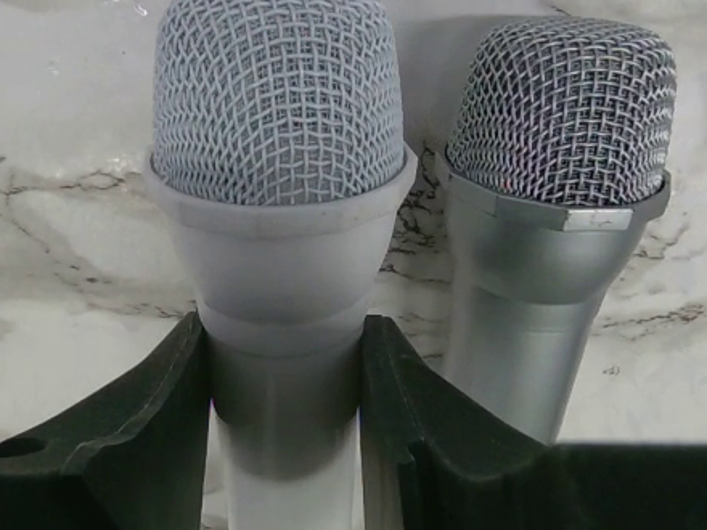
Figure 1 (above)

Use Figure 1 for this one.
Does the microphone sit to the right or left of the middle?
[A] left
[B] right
[B] right
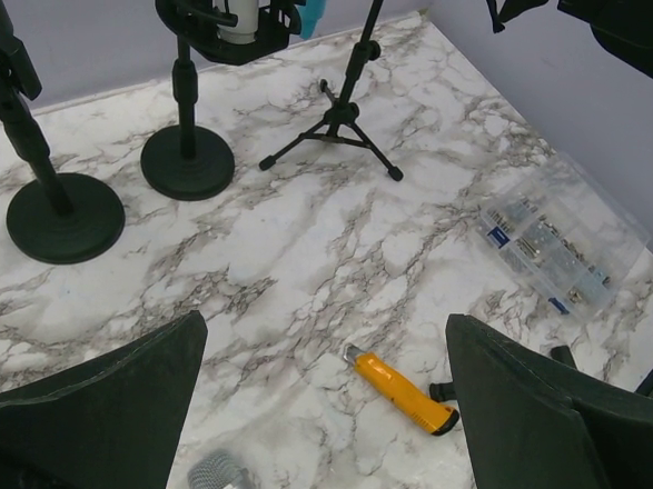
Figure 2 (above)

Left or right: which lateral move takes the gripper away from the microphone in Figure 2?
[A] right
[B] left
[A] right
